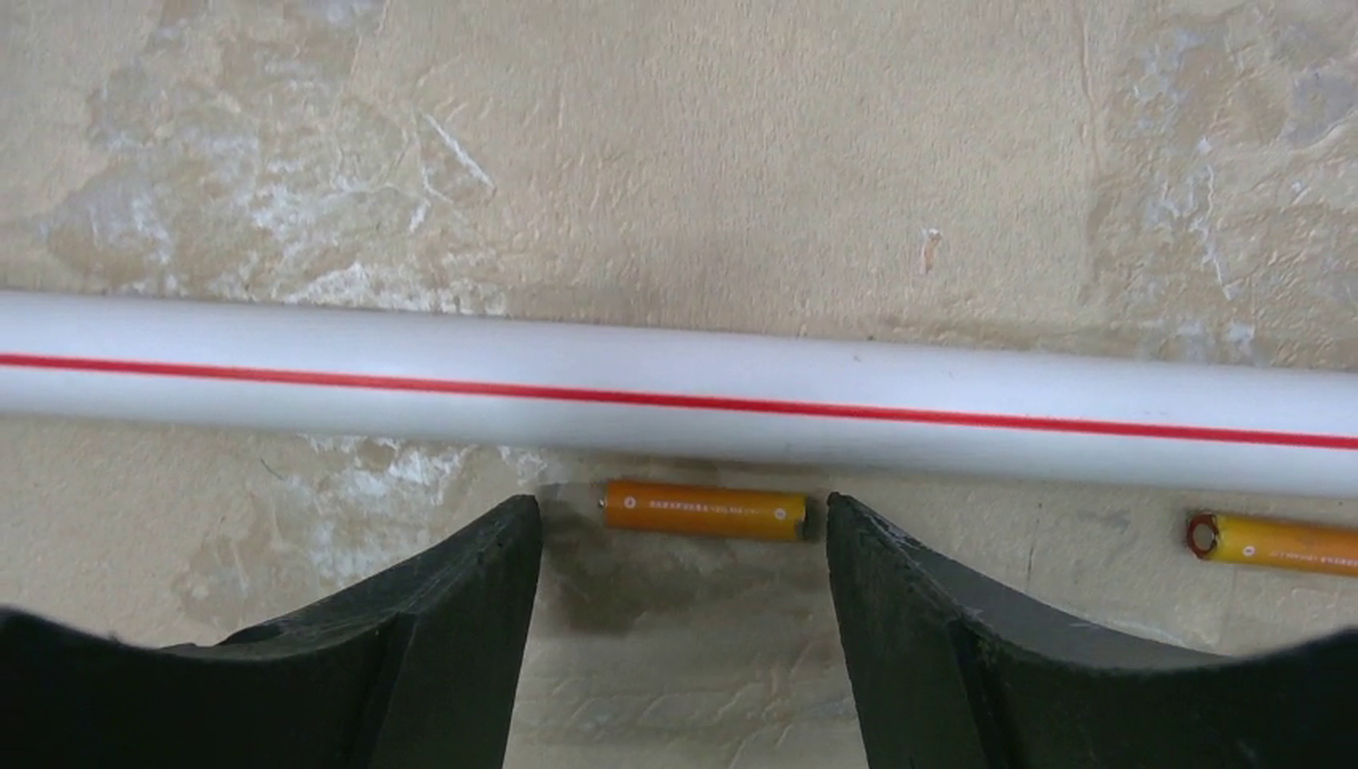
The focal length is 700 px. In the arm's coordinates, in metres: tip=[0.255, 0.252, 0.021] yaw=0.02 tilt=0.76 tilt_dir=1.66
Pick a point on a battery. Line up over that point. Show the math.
Battery: pixel (642, 505)
Going straight down, the gripper lands at: (683, 517)
Offset right in the picture ≈ -0.008 m
Offset up in the picture ≈ 0.003 m
Picture right, in the arm's axes = (cos(yaw), sin(yaw)) = (cos(0.02), sin(0.02)) = (1.000, 0.020)
Picture up, in the arm's axes = (-sin(yaw), cos(yaw)) = (-0.020, 1.000)
Move = offset right × picture right + offset up × picture up = -0.008 × (1.000, 0.020) + 0.003 × (-0.020, 1.000) = (-0.008, 0.003) m
New position = tip + move = (0.255, 0.252) + (-0.008, 0.003) = (0.247, 0.255) m
Length of the move = √((-0.008)² + 0.003²) = 0.009 m
Lined up to begin with (within 0.02 m)? 0.009 < 0.02, so yes
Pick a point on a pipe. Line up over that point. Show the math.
Pipe: pixel (298, 369)
Going straight down, the gripper lands at: (683, 517)
Offset right in the picture ≈ -0.068 m
Offset up in the picture ≈ 0.032 m
Picture right, in the arm's axes = (cos(yaw), sin(yaw)) = (cos(0.02), sin(0.02)) = (1.000, 0.020)
Picture up, in the arm's axes = (-sin(yaw), cos(yaw)) = (-0.020, 1.000)
Move = offset right × picture right + offset up × picture up = -0.068 × (1.000, 0.020) + 0.032 × (-0.020, 1.000) = (-0.069, 0.031) m
New position = tip + move = (0.255, 0.252) + (-0.069, 0.031) = (0.186, 0.283) m
Length of the move = √((-0.069)² + 0.031²) = 0.076 m
Lined up to begin with (within 0.02 m)? 0.076 ≥ 0.02, so no
